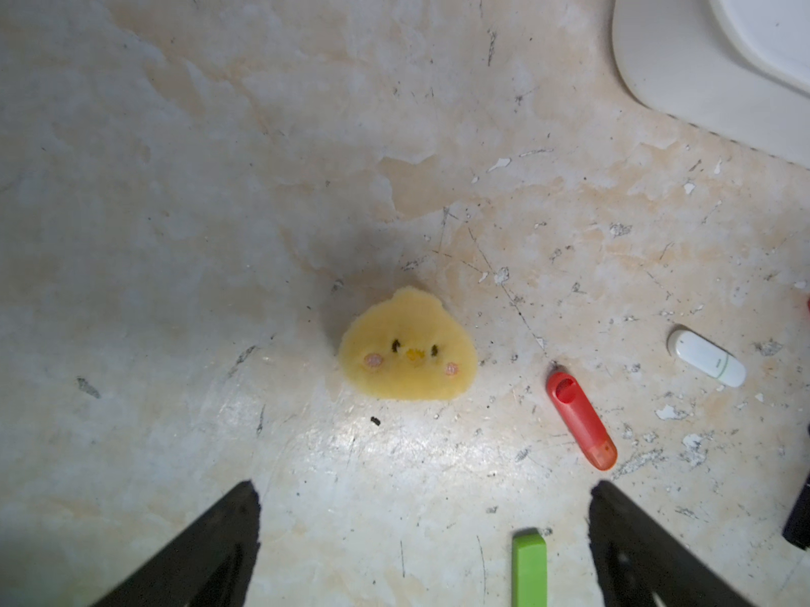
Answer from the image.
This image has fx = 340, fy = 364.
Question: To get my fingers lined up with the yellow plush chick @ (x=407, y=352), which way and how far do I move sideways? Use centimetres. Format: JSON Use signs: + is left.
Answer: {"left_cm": 1.3}

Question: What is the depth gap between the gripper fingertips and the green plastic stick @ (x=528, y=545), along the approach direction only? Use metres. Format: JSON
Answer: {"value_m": 0.053}

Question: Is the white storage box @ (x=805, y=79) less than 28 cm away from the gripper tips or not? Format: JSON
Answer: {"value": true}

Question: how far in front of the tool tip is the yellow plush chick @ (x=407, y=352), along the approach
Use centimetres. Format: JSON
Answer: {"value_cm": 6.1}

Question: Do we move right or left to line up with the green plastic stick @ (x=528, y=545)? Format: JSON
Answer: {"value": "right"}

